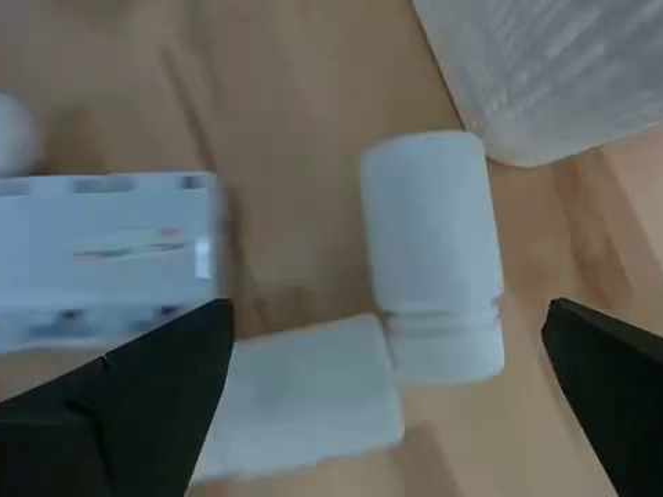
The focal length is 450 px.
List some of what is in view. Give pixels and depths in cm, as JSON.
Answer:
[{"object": "flat white box", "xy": [64, 256], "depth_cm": 14.2}]

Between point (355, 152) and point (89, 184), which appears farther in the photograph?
point (355, 152)

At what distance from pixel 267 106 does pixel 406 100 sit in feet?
0.171

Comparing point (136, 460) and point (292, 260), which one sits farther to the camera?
point (292, 260)

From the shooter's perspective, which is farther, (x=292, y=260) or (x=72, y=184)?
(x=292, y=260)

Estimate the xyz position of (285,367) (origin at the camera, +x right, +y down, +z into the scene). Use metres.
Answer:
(-0.013, 0.035, 0.135)

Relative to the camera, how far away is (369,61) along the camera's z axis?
0.169 m

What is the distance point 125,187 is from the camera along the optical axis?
140 millimetres

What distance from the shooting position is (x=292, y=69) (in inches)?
6.67

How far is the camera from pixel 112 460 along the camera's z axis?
6.4 cm

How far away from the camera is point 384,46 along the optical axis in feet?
0.554

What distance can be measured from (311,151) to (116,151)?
0.071 metres

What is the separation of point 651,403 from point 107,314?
14.1 cm

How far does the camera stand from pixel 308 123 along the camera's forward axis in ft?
0.551

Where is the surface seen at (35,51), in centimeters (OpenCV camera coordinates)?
(-11.0, -7.3, 17.3)

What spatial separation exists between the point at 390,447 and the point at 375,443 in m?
0.025

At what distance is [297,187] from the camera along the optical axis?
6.54 inches

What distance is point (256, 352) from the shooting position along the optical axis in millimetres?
141
